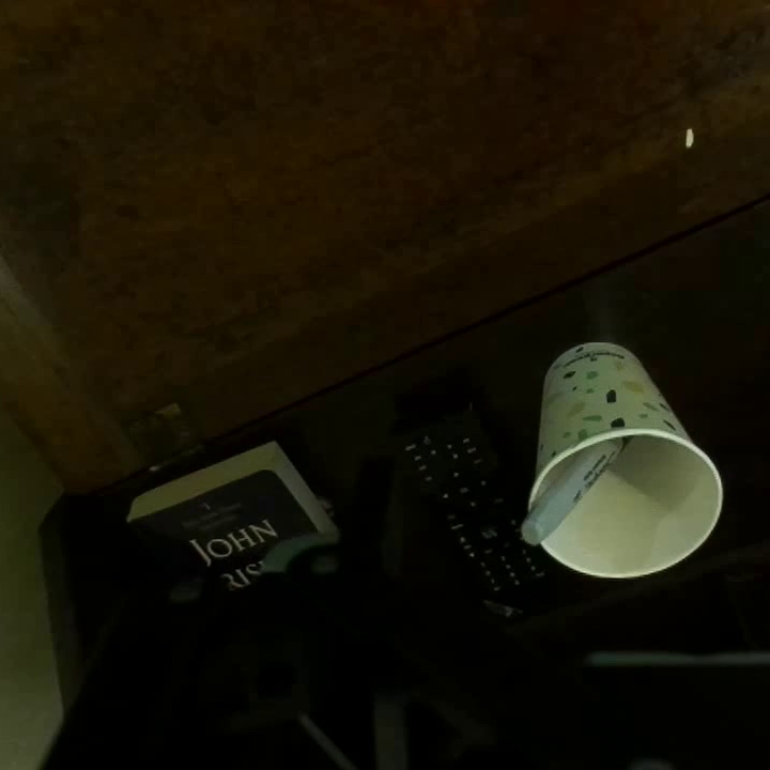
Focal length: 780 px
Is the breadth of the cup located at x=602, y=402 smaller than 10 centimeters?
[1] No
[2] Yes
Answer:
2
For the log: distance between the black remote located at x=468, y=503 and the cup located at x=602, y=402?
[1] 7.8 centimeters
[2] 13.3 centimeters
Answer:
2
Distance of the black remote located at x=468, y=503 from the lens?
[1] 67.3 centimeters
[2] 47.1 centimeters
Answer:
2
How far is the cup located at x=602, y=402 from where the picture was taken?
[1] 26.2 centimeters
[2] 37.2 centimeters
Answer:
2
